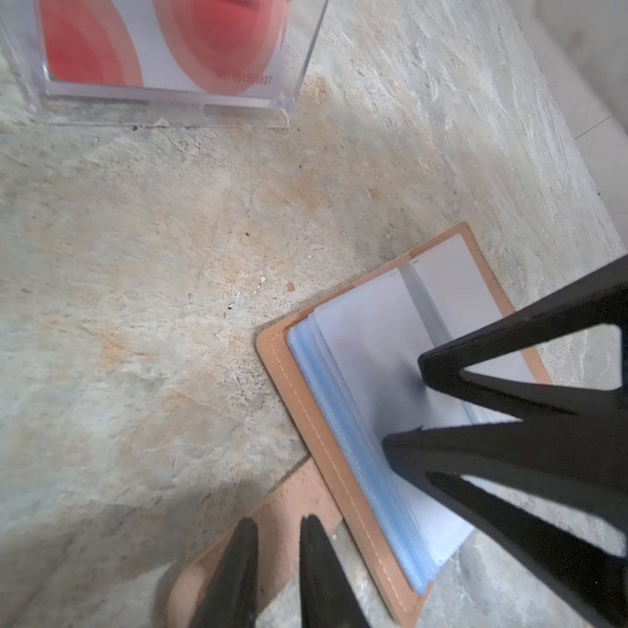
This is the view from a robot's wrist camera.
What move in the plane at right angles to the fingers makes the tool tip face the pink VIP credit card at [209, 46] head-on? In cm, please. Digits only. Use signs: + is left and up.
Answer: +3, +12
